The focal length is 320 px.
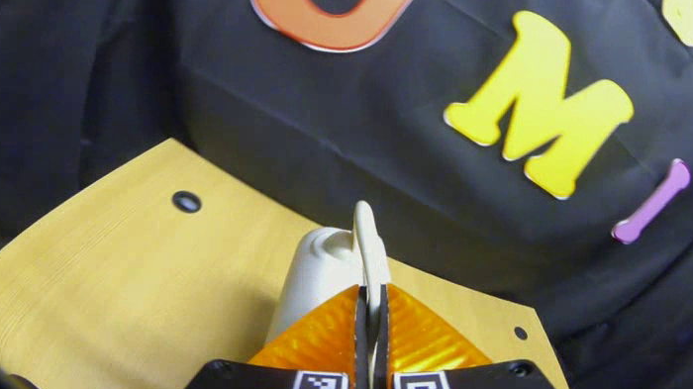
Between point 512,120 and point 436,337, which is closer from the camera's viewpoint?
point 436,337

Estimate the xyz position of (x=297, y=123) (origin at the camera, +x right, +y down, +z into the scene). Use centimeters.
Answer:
(-8.5, -13.4, 51.3)

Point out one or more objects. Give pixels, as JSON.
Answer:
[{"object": "thin white handle", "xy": [368, 239]}]

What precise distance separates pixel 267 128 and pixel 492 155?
1.310ft

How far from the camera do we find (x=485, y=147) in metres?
0.499

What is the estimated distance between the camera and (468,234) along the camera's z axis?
0.597m

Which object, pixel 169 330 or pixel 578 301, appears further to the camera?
pixel 578 301

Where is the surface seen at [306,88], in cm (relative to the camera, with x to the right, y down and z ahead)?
(-6.8, -19.3, 48.1)

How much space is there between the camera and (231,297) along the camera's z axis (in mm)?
401

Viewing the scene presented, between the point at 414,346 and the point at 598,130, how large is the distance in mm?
616

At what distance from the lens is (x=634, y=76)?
1.249 feet

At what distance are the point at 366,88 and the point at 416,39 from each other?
121mm

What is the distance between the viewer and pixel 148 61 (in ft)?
1.545

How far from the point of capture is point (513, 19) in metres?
0.379

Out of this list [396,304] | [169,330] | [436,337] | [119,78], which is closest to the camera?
[436,337]

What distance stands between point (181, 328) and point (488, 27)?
65.7 centimetres

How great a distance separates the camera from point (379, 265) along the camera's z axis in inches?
5.17

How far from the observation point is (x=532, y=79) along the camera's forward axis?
0.426 meters
